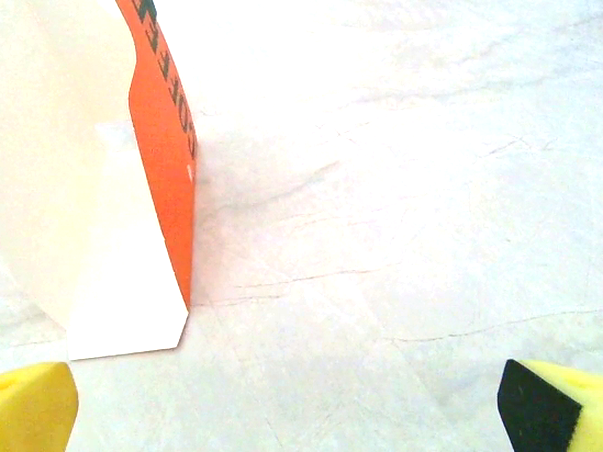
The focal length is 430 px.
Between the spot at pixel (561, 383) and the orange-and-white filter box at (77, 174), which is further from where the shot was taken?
orange-and-white filter box at (77, 174)

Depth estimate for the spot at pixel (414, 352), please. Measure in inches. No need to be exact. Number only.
7

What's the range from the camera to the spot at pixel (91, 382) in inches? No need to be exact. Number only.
7

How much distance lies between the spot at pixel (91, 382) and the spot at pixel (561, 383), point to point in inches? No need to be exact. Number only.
6

